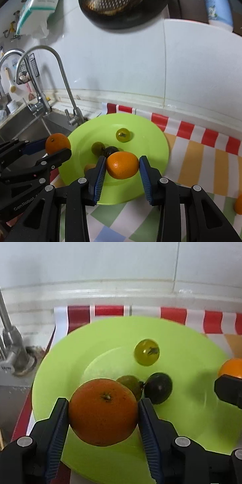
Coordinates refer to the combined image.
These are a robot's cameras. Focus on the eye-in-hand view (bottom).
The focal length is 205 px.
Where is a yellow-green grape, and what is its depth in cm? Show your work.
Pixel: (146, 352)
Opposite edges: (146, 339), (146, 366)
Span in the image = 366 - 339 = 27 px
Real span ≈ 3.0 cm
Depth = focal length · real span / span in the image = 205 · 3.0 / 27 = 22.8 cm
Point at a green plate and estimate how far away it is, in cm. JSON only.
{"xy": [205, 424], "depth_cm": 16.5}
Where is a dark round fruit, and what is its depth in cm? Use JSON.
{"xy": [158, 387], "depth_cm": 18.1}
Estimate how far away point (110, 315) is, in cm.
29.4
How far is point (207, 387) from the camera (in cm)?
19.9
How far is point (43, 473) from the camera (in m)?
0.065
